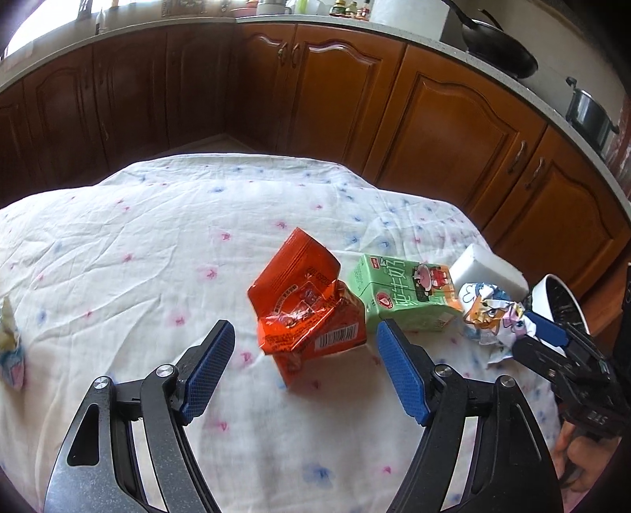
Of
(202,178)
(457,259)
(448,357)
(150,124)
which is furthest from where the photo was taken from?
(150,124)

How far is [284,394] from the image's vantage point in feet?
0.408

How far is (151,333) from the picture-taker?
12.8 centimetres

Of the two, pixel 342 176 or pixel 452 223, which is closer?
pixel 452 223

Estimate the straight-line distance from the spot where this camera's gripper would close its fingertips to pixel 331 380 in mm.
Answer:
43

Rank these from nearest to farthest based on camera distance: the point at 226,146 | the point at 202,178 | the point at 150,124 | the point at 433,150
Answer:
1. the point at 202,178
2. the point at 433,150
3. the point at 150,124
4. the point at 226,146

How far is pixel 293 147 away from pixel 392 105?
483 millimetres

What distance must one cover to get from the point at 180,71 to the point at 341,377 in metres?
1.284

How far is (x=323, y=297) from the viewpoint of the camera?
4.86 inches

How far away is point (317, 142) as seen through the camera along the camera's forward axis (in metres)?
0.859

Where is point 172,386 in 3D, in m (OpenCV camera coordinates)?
(-0.044, 0.043, 0.065)

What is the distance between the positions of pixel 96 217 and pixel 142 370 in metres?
0.164

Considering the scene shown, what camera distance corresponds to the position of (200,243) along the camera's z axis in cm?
17.9

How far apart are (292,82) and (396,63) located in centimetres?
42.8

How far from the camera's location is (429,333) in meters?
0.166

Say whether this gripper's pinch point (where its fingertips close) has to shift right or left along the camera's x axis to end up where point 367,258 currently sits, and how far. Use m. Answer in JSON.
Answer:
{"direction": "right", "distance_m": 0.044}

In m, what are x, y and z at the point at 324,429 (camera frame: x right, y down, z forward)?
(0.012, 0.097, 0.114)

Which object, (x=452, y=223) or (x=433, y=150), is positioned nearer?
(x=452, y=223)

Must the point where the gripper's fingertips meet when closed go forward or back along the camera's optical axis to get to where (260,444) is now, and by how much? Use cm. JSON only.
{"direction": "back", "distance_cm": 2.8}

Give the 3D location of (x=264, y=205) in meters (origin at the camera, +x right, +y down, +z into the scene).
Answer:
(-0.036, -0.050, 0.221)

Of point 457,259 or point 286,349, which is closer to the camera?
point 286,349

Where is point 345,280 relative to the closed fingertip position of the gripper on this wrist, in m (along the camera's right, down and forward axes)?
(0.032, -0.018, 0.052)

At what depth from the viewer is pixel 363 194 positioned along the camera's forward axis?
10.64 inches

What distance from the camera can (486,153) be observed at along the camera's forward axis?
46.7 centimetres

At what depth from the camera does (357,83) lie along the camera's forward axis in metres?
0.616

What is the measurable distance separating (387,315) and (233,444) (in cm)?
11.9

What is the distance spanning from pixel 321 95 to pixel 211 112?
0.668 meters
